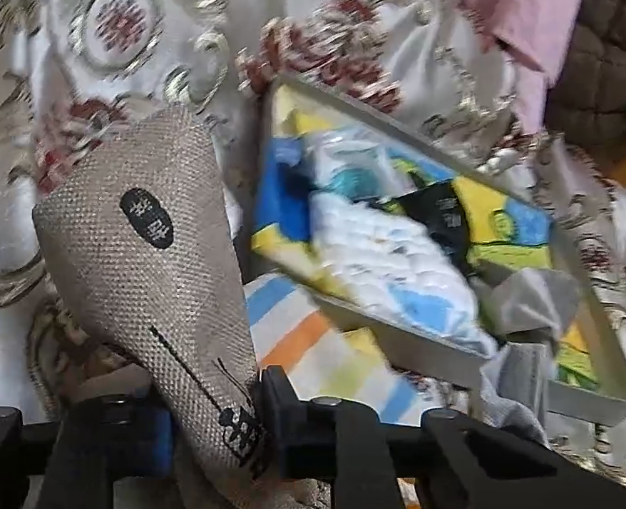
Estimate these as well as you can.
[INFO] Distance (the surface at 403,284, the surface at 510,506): 26 centimetres.
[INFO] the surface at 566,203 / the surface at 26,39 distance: 59 centimetres.
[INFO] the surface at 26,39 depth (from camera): 24 centimetres.
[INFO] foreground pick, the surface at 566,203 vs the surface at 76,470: The surface at 76,470.
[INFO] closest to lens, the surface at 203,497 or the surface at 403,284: The surface at 203,497.
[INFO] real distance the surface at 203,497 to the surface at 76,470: 6 centimetres.
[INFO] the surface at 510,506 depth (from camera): 7 centimetres.
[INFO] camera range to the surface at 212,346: 12 centimetres.
